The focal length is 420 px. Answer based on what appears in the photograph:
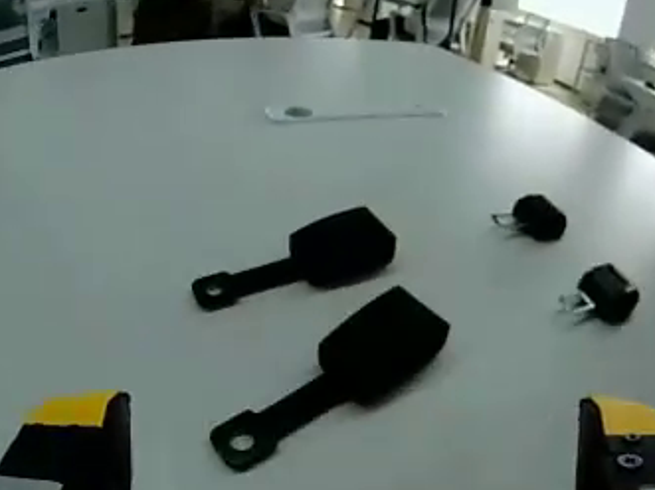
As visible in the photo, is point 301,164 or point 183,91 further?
point 183,91

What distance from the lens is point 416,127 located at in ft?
2.03

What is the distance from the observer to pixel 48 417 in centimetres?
8.2

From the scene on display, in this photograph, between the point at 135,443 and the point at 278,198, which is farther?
the point at 278,198

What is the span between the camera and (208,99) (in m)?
0.63

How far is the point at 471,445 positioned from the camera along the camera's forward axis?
22.7cm

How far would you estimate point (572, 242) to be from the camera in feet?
1.34

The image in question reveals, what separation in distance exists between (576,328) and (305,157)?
1.167 ft

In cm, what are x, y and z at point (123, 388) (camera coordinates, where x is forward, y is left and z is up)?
(23.5, 13.0, -9.4)

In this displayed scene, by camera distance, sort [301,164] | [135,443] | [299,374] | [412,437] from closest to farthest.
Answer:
1. [135,443]
2. [412,437]
3. [299,374]
4. [301,164]

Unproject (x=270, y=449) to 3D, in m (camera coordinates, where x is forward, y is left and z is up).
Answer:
(0.216, 0.033, -0.116)

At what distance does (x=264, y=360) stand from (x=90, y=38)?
3.22 meters

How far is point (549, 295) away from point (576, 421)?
0.434 feet

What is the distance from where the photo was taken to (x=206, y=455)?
21.1cm

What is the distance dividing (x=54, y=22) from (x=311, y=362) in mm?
3398

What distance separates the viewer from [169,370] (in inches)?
9.91

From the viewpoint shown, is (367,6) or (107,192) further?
(367,6)

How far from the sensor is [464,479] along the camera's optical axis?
0.21 metres

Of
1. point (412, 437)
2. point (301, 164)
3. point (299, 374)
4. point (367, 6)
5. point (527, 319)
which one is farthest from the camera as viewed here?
point (367, 6)

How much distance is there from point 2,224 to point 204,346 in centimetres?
26.8

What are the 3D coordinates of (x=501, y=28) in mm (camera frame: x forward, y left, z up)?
(3702, -1826, 2247)

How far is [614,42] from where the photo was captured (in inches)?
85.53

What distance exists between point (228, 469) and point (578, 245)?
0.41 meters
